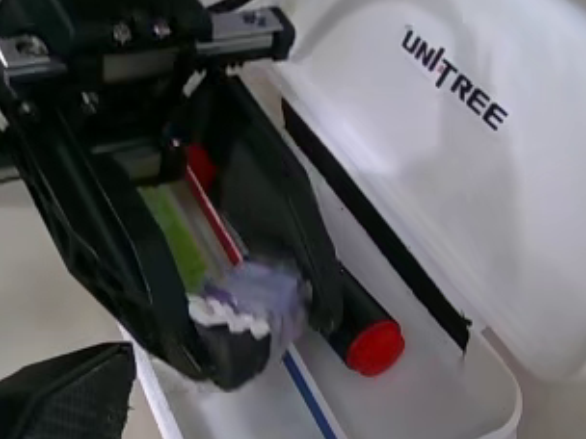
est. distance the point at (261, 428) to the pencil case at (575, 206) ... 10.0 centimetres
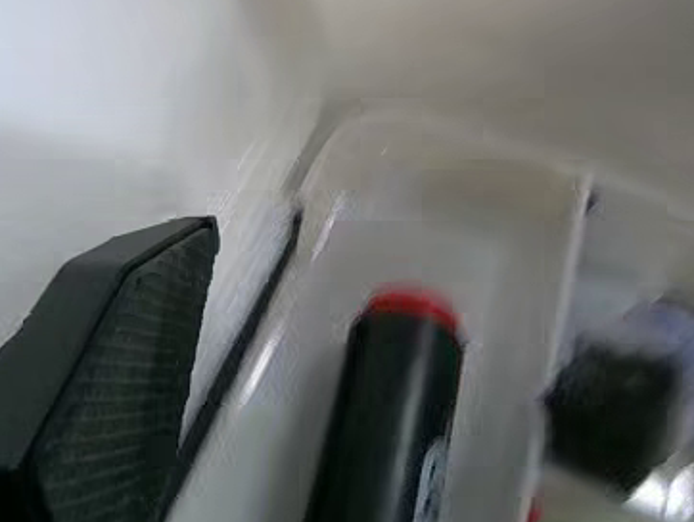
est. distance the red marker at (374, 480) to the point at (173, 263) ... 5.0 centimetres
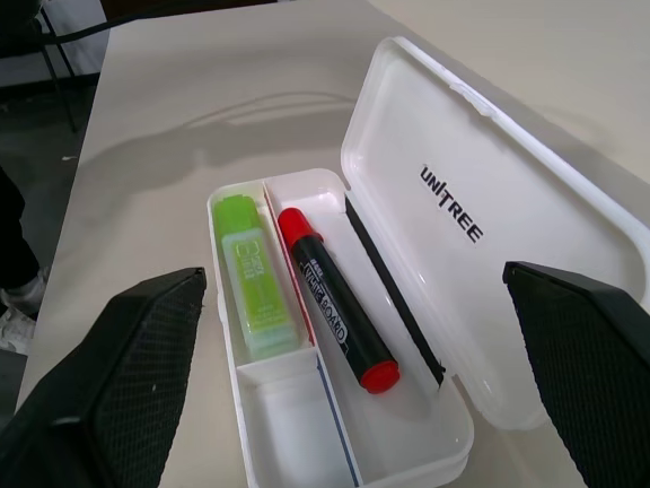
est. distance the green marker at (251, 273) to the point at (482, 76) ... 36.4 centimetres
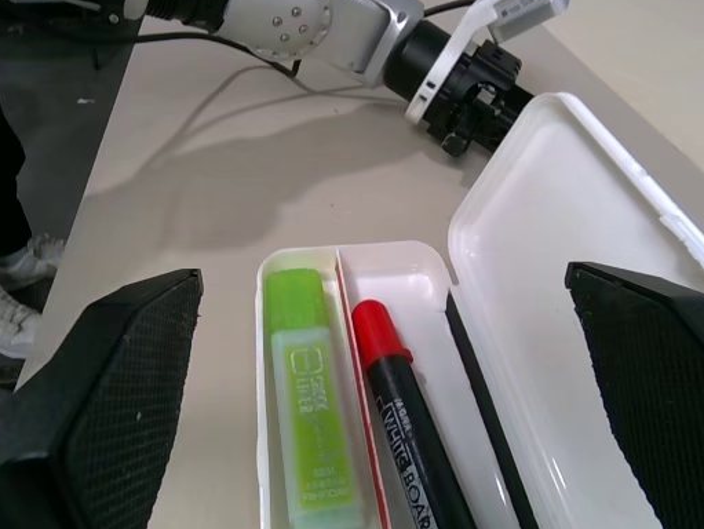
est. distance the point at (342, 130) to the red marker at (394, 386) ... 22.9 centimetres
